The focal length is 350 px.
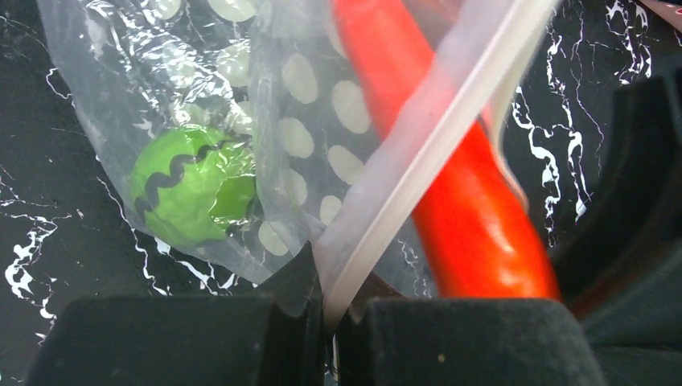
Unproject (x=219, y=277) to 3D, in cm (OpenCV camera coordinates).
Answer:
(-10.0, 7.1, 30.1)

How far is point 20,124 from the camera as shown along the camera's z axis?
25.1cm

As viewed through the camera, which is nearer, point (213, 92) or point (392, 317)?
point (392, 317)

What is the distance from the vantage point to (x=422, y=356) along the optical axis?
3.0cm

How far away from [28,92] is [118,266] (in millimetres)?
144

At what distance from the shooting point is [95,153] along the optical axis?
0.869 feet

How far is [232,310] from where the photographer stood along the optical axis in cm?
3.4

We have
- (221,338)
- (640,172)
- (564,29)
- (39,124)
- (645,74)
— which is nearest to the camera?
(221,338)

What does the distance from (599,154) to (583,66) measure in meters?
0.10

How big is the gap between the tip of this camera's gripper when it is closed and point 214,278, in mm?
189

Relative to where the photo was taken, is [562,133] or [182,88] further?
[562,133]

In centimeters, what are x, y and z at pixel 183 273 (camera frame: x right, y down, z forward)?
(-12.8, 6.6, 29.3)

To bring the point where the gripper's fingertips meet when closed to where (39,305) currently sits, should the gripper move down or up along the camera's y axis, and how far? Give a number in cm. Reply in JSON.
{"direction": "down", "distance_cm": 6.9}

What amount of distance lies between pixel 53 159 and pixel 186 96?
0.11 metres

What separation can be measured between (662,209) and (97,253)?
1.107ft

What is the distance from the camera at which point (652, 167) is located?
0.12m

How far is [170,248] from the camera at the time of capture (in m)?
0.29

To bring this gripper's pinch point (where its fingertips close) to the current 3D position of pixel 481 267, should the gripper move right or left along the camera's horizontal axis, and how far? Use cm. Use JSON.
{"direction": "right", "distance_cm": 5.4}

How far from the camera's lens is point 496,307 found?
34mm

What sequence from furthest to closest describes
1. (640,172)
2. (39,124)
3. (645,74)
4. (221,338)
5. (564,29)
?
1. (645,74)
2. (564,29)
3. (39,124)
4. (640,172)
5. (221,338)

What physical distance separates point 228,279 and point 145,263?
6.9 cm

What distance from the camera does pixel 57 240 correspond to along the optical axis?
0.27 meters

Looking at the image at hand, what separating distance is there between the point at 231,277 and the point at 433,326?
0.29m

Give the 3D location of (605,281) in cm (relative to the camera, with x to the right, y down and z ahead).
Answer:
(8.8, 2.7, 11.1)

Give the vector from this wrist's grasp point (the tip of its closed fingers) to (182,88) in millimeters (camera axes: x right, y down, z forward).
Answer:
(-117, -102, 120)

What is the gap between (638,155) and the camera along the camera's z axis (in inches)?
5.02
